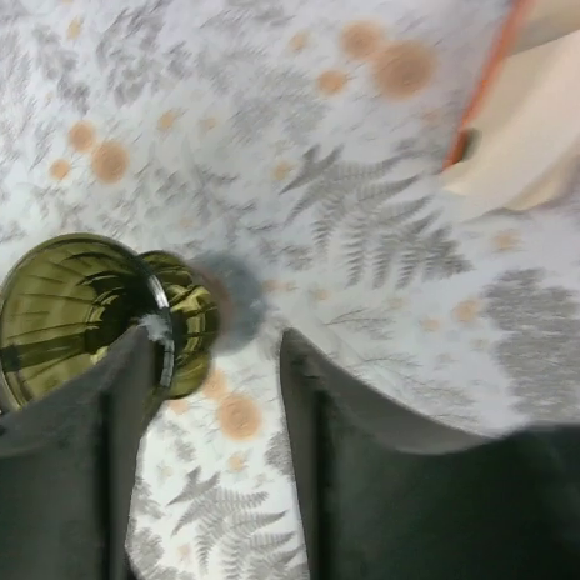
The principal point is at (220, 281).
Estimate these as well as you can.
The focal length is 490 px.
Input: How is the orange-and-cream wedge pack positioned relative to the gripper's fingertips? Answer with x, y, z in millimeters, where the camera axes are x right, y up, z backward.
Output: (194, 118, -125)
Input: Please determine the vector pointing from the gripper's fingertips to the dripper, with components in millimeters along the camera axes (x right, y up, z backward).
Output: (-81, 0, -140)
